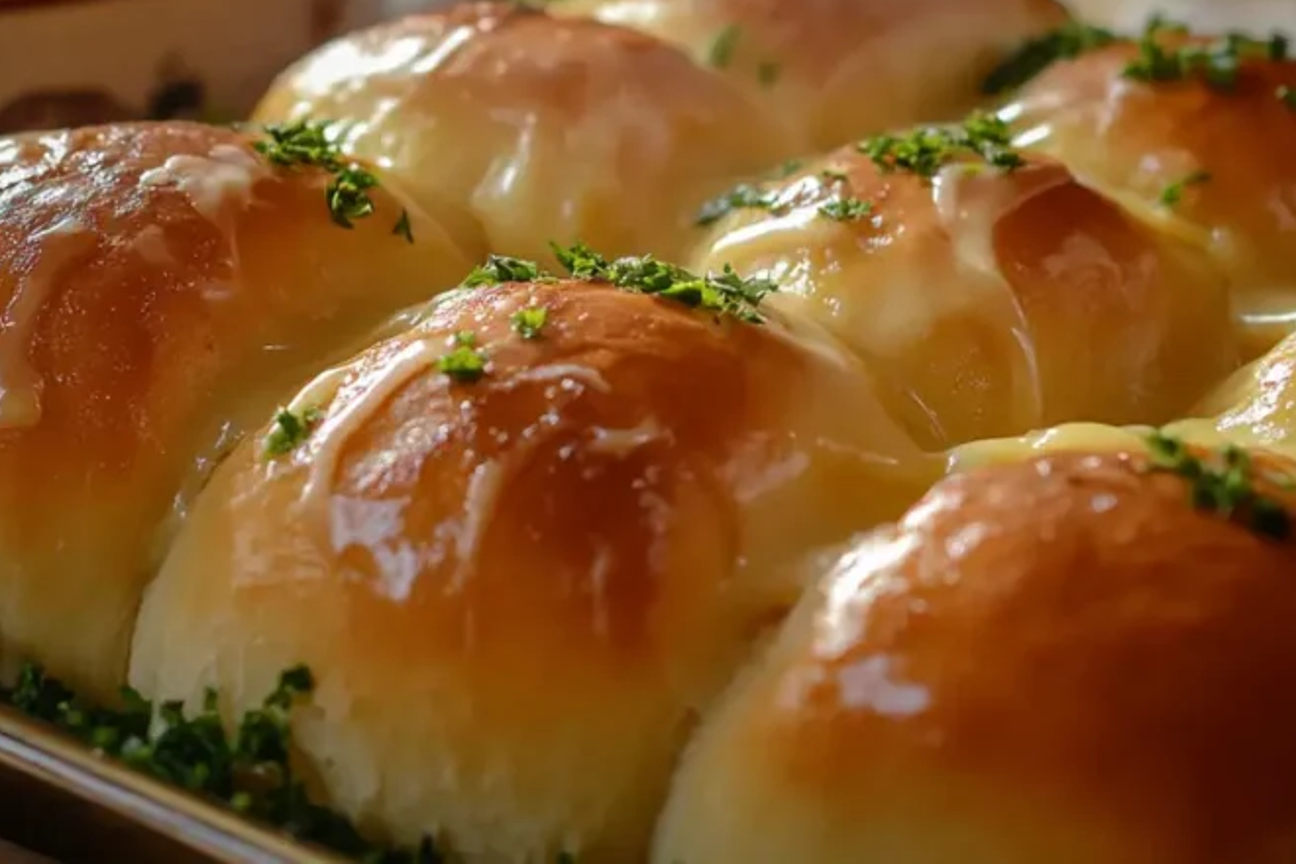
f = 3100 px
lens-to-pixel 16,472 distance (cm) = 30
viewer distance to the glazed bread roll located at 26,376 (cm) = 30
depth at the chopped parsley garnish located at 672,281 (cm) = 30
